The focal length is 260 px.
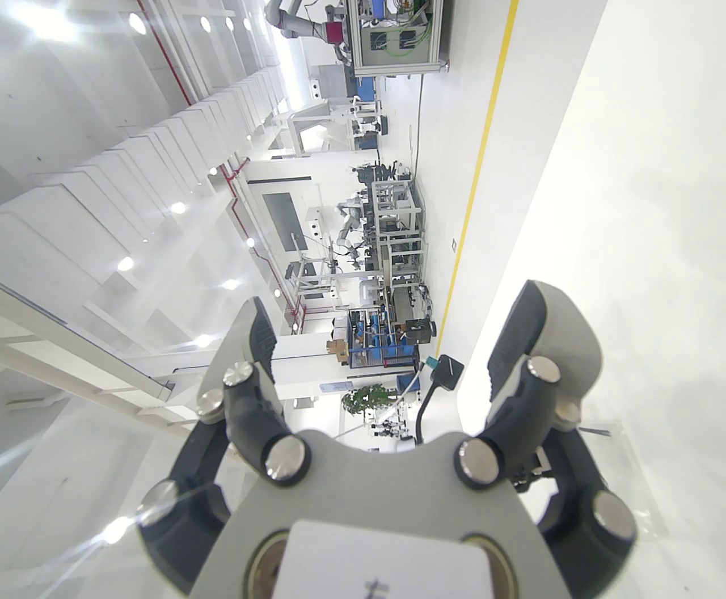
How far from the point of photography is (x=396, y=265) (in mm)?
4969

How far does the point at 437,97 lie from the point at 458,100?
779 mm

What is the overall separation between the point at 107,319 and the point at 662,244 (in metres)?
8.291

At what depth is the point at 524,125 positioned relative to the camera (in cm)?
144.1

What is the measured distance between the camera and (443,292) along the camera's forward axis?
3397 millimetres

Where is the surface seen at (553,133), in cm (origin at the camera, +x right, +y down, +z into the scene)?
(82.1, -71.7, 122.9)

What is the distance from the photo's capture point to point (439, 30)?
7.397ft

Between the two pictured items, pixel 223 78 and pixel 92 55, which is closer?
pixel 92 55

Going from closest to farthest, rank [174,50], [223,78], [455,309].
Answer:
[455,309] < [174,50] < [223,78]

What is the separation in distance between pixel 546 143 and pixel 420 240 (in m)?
3.035

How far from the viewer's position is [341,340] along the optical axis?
19.737 ft

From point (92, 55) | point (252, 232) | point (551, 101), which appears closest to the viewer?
point (551, 101)

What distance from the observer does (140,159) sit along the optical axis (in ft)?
19.600

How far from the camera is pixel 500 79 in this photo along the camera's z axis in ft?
5.383

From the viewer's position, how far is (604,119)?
0.239 m

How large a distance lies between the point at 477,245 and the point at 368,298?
9.756 ft

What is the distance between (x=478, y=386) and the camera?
2.056 ft

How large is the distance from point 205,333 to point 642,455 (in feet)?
31.037

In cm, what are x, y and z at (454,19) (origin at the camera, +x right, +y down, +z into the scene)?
(62.4, -236.1, 228.8)

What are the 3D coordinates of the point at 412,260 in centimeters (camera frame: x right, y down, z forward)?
(52.7, -38.9, 486.2)

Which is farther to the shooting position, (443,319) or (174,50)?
(174,50)

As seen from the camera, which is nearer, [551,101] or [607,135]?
[607,135]

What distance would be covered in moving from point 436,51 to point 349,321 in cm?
520.0
